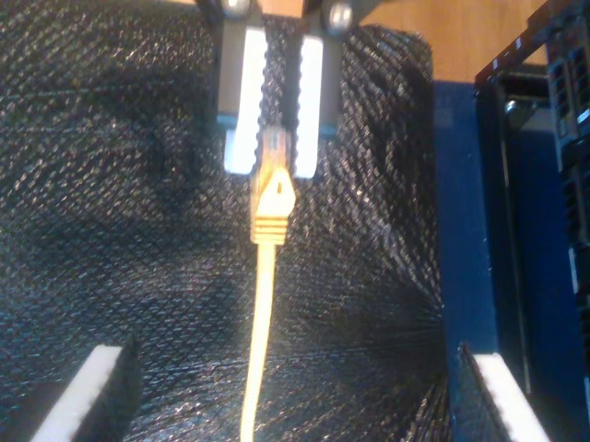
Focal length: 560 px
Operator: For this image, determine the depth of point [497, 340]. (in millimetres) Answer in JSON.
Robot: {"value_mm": 608}
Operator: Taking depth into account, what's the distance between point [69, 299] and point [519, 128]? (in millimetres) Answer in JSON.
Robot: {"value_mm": 507}
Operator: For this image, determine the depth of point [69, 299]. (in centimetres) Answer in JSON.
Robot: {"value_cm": 47.5}
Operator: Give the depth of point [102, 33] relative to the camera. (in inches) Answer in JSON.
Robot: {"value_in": 20.3}
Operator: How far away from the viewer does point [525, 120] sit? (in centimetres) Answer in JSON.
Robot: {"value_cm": 65.4}
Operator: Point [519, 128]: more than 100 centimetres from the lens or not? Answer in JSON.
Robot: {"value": false}
